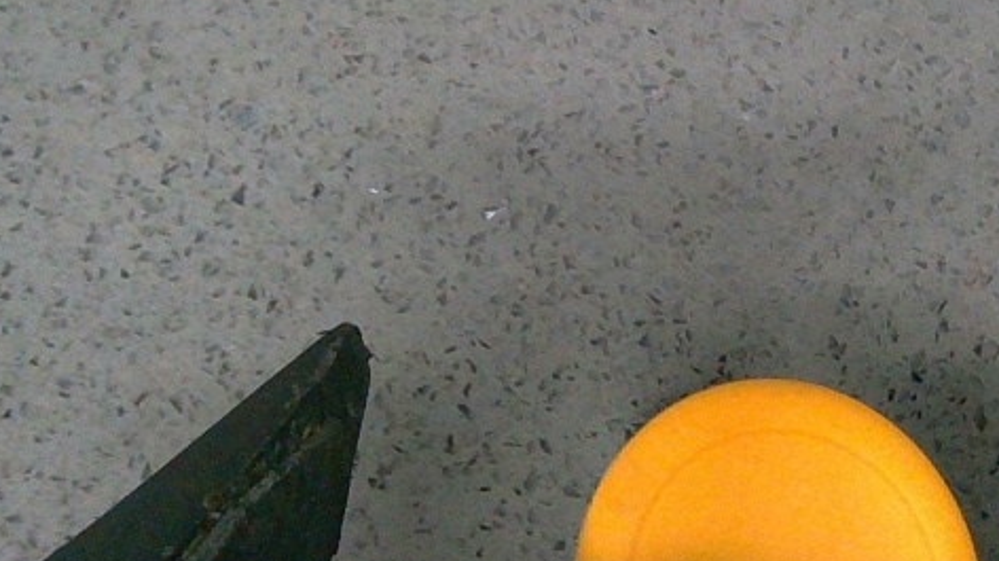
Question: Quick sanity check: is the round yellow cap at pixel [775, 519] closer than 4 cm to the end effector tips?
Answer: yes

